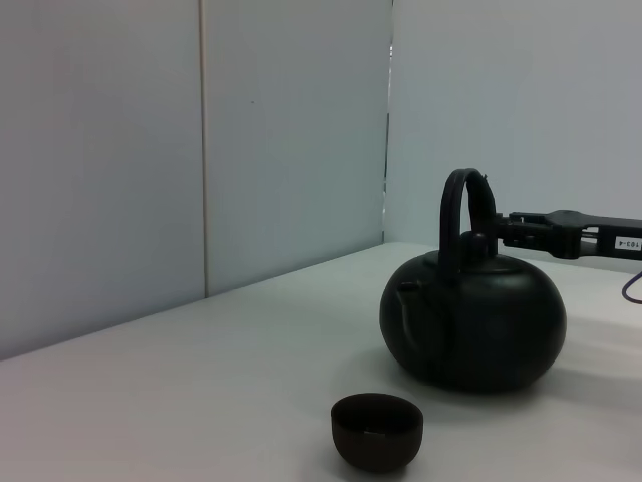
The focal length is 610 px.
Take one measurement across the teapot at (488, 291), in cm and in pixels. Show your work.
Actual size ≈ 13.4 cm
Edge pixels: (434, 385), (526, 226)
Size in pixels = √((526 − 434)² + (385 − 226)²) = 184 px
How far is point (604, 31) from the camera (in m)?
0.775
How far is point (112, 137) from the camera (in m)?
0.540
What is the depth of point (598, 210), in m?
0.817
